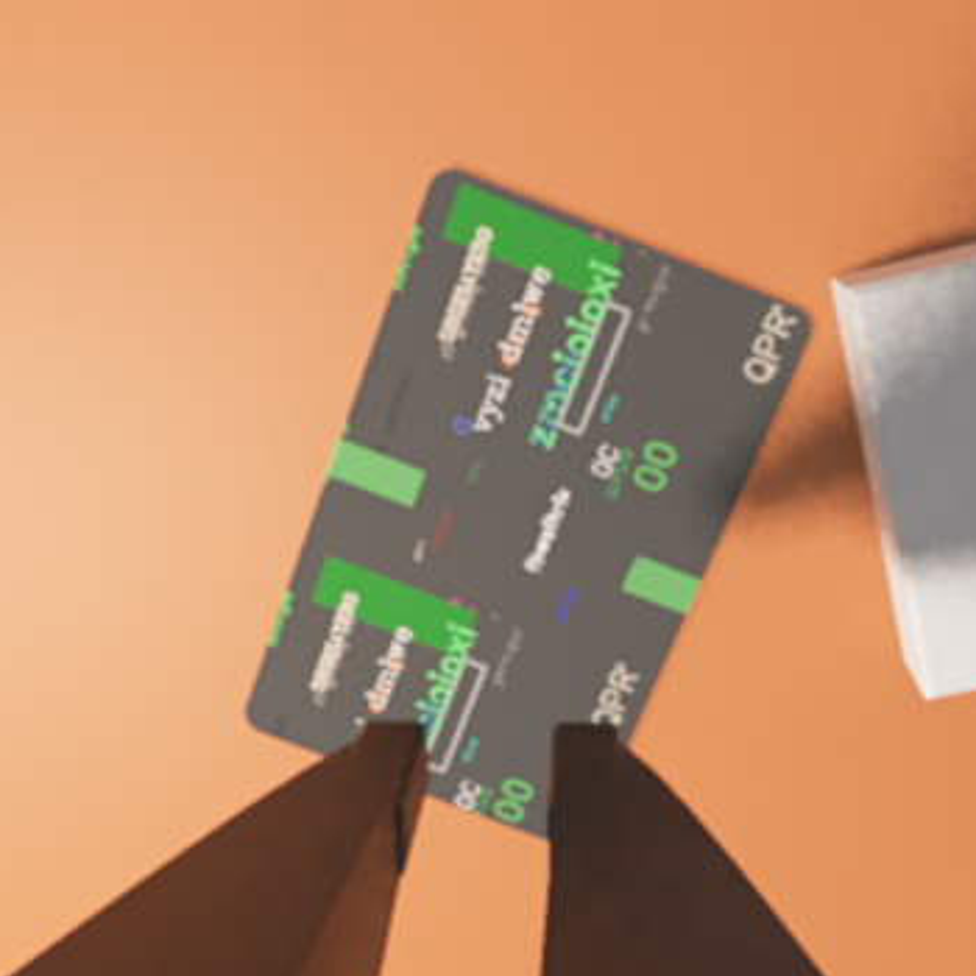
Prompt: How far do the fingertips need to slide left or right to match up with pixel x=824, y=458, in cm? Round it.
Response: 4 centimeters to the right

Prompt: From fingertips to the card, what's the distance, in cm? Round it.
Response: around 5 centimeters

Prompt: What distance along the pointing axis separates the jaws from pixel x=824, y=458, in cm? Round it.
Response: around 5 centimeters

